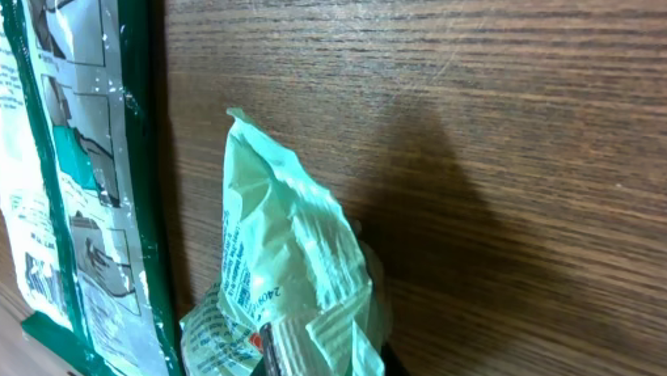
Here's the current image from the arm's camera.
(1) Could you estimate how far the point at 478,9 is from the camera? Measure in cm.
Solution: roughly 8.1 cm
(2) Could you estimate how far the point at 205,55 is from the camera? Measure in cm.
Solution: roughly 12.6 cm
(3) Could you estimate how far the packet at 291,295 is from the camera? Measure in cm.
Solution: roughly 7.8 cm
